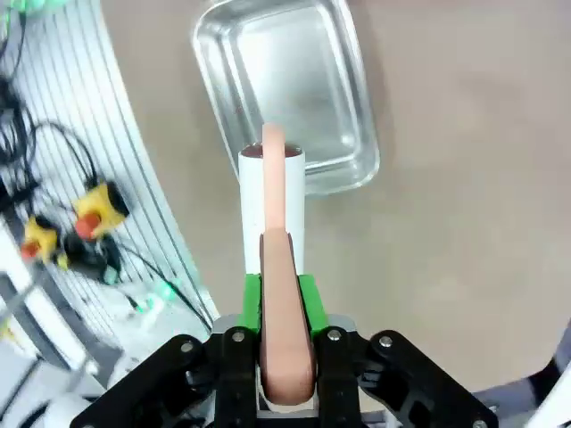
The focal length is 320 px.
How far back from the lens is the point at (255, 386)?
About 8.2 centimetres from the camera.
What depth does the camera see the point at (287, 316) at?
Looks like 11.5 centimetres.
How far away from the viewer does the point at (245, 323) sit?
Depth: 11.3 centimetres.
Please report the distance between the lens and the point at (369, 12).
The camera is 25.6 centimetres from the point at (369, 12).
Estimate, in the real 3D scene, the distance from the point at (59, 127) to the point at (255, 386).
Around 62.7 centimetres.
